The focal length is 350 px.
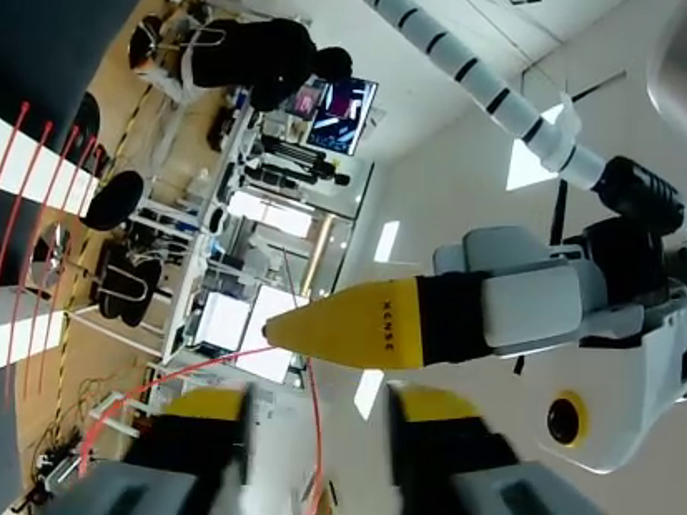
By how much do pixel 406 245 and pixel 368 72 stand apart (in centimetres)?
212.0

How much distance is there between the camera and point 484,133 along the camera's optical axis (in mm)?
3099

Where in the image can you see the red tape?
[316, 492]

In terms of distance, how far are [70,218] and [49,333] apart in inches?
62.52

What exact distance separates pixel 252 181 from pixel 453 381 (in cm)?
481.3

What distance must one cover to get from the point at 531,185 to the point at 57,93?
257.1cm

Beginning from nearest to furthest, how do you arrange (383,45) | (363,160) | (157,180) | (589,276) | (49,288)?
(589,276)
(49,288)
(157,180)
(383,45)
(363,160)

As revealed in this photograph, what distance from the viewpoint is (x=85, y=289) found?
1883mm

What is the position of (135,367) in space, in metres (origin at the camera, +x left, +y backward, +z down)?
(2.362, -3.387, 1.323)

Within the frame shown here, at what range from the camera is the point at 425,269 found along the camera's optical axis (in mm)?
3603

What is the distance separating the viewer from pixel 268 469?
463.2cm

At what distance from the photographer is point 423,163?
4.644m

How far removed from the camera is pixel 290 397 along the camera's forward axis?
4759mm

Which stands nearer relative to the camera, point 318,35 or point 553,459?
point 553,459

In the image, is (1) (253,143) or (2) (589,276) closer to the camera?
(2) (589,276)

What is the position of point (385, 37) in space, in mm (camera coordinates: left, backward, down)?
(-411, -2735, -2000)

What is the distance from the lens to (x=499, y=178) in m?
2.662

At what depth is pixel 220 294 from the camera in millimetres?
2265
